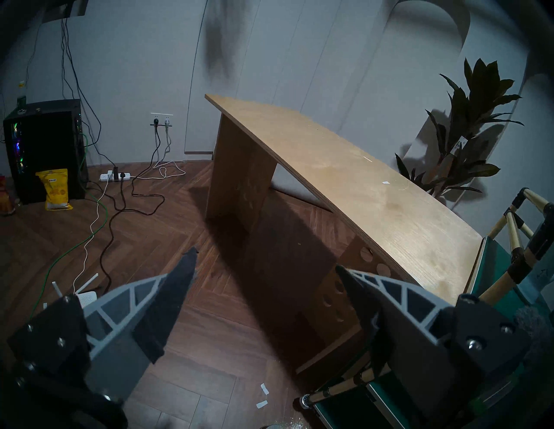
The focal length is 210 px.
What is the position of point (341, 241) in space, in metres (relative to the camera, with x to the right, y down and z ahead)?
(0.553, 0.227, 1.669)

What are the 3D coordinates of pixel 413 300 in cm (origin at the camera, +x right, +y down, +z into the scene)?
(5.3, 3.3, 7.2)

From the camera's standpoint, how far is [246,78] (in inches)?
67.72

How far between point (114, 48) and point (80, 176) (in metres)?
0.864

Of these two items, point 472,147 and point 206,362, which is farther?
point 472,147

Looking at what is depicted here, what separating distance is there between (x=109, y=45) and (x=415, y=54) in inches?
89.35

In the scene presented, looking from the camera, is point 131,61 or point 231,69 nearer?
point 131,61

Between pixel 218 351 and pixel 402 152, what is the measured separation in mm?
1921

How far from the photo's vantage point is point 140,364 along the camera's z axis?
0.064 m

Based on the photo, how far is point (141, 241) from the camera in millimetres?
1106

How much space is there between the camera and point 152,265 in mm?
1017

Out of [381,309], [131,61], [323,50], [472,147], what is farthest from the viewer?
[323,50]

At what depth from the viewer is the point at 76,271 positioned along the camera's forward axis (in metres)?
0.838

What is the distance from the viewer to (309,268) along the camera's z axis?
4.384 feet

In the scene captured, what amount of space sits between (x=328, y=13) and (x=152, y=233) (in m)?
2.373

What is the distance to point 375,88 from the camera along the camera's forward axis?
1765 mm

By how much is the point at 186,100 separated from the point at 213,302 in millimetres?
1516

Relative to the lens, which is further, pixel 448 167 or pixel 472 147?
pixel 448 167

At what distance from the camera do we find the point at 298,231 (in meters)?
1.591

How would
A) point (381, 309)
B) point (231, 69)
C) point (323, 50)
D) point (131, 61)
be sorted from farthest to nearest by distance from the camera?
point (323, 50), point (231, 69), point (131, 61), point (381, 309)

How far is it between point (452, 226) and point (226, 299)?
97.6cm

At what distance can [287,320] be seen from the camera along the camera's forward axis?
39.76 inches

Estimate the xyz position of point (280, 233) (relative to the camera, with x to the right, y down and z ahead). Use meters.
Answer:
(0.061, 0.149, 1.517)
